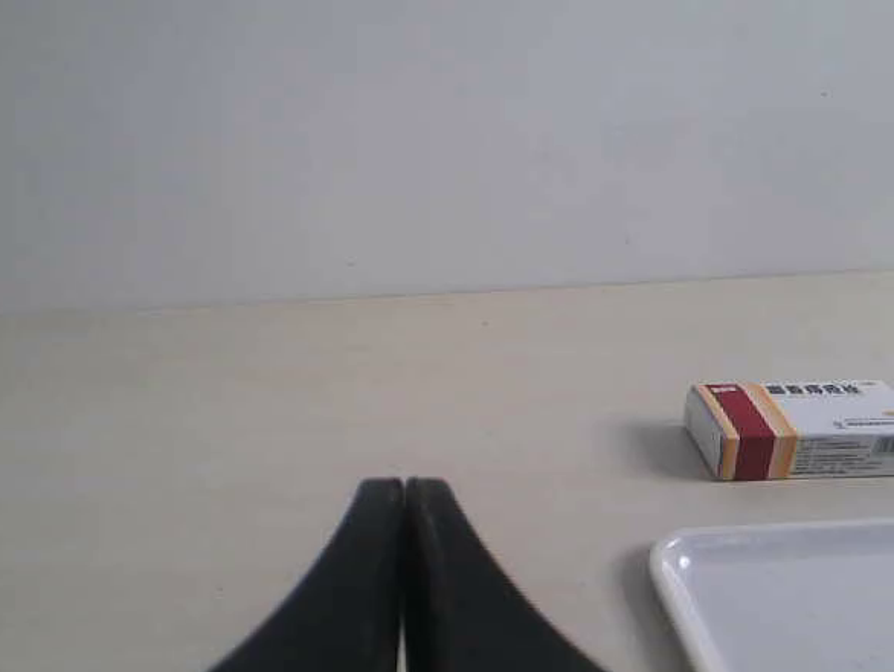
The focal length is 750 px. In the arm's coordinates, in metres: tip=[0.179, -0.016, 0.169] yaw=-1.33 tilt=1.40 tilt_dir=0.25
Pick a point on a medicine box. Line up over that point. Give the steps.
Medicine box: pixel (791, 429)
Spot straight below the gripper: below the picture
Error right in the picture ≈ 0.208 m
Error up in the picture ≈ 0.256 m
Picture right, in the arm's axes = (cos(yaw), sin(yaw)) = (cos(-1.33), sin(-1.33)) = (0.238, -0.971)
Picture up, in the arm's axes = (-sin(yaw), cos(yaw)) = (0.971, 0.238)
Move = error right · picture right + error up · picture up = 0.208 · (0.238, -0.971) + 0.256 · (0.971, 0.238) = (0.298, -0.141) m
Goal = tip + move = (0.179, -0.016) + (0.298, -0.141) = (0.477, -0.157) m
Distance to move = √(0.298² + (-0.141)²) = 0.330 m
Lined up to begin with (within 0.02 m)? 0.330 ≥ 0.02, so no
